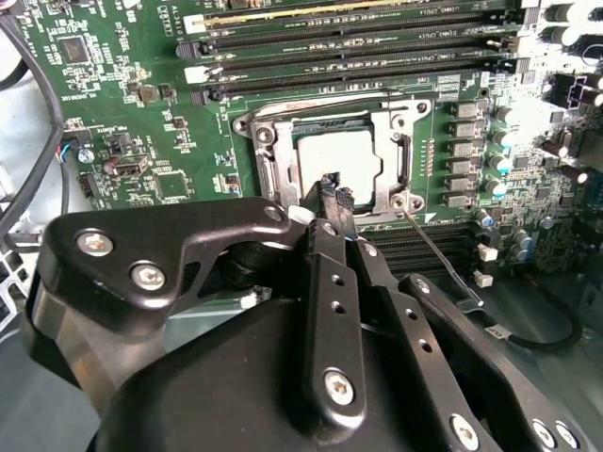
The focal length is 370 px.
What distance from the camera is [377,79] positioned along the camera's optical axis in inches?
7.26

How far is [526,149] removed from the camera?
205mm

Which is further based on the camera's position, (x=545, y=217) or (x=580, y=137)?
(x=545, y=217)

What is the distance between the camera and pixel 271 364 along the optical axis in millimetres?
72

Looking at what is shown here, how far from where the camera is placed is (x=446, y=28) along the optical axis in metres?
0.173

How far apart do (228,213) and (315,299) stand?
0.036 m

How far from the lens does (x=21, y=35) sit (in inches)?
6.76

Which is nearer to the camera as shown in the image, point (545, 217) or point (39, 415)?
point (39, 415)

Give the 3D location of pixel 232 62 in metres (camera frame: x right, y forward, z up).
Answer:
(-0.032, 0.177, 0.077)

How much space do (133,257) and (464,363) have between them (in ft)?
0.278

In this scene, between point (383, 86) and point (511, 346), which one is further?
point (511, 346)

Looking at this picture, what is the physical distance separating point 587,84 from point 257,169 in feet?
0.560

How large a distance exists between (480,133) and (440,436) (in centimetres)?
17.8

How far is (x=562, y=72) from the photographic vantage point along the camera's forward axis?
0.186 metres

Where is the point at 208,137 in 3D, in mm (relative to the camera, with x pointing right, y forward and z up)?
(-49, 199, 47)

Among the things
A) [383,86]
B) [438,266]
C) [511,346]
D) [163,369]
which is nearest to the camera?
[163,369]

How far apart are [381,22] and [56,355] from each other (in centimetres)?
17.7

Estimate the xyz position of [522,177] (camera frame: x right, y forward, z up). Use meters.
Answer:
(0.128, 0.213, 0.027)

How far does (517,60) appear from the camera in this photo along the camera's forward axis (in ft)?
0.540

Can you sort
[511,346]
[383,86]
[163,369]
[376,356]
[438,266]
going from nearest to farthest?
[163,369] → [376,356] → [383,86] → [511,346] → [438,266]

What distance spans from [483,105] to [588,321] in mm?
134

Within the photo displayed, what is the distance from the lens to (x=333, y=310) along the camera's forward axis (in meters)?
0.082

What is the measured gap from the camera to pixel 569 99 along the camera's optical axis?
0.182 metres
